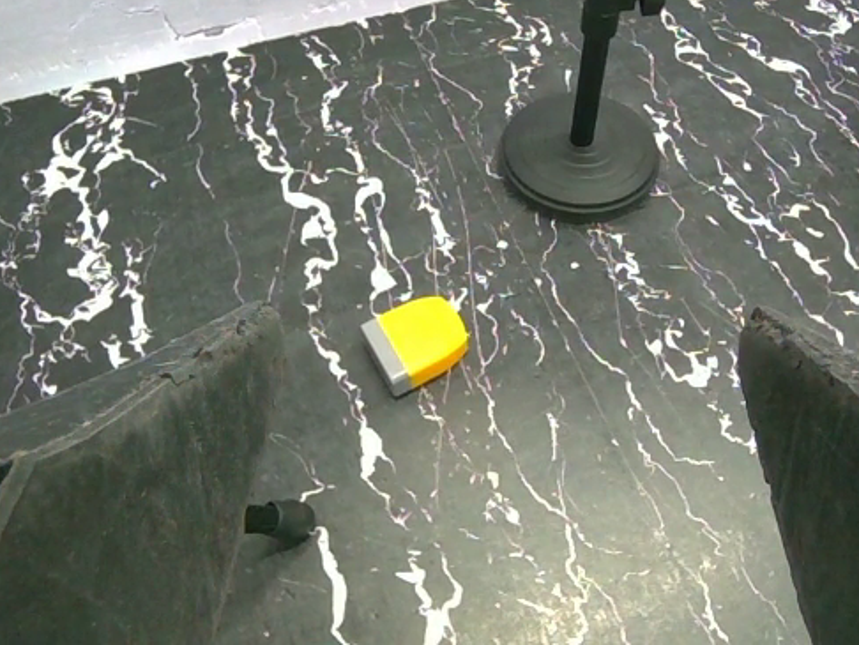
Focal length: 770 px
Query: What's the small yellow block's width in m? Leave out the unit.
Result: 0.052
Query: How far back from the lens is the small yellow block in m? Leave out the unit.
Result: 0.429
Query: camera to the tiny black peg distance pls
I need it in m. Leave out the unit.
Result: 0.365
